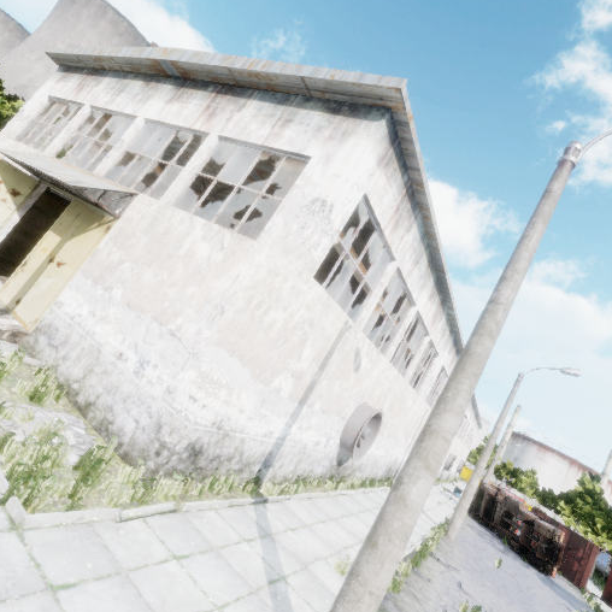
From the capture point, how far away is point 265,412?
10.1 meters

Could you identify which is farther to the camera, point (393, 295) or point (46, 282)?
point (393, 295)

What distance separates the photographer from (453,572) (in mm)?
13847

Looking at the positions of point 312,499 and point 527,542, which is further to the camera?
point 527,542

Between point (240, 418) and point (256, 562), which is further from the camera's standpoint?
point (240, 418)

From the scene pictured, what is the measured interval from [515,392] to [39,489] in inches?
808

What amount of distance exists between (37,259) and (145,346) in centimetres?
626

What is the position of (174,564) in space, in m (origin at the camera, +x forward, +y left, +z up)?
(6.23, 1.95, -3.85)

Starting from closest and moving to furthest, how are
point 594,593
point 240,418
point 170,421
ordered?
point 170,421, point 240,418, point 594,593

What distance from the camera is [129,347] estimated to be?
31.4 feet

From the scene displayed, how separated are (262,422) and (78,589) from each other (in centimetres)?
544

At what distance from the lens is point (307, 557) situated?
8.72 meters

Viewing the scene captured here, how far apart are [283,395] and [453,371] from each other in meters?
5.76

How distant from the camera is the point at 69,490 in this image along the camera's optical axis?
6.33 metres

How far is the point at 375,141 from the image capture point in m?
9.16

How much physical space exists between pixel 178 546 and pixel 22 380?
5.59 metres

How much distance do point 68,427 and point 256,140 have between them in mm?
8181

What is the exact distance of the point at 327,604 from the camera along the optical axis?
7491 millimetres

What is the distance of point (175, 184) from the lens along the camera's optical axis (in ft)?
37.5

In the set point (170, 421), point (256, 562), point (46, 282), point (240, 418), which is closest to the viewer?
point (256, 562)

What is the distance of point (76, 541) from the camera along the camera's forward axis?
560 cm

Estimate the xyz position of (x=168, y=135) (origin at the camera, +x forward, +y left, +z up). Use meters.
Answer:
(20.26, 7.17, 9.01)

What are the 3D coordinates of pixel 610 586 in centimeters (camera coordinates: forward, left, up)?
(2682, -2138, -1953)
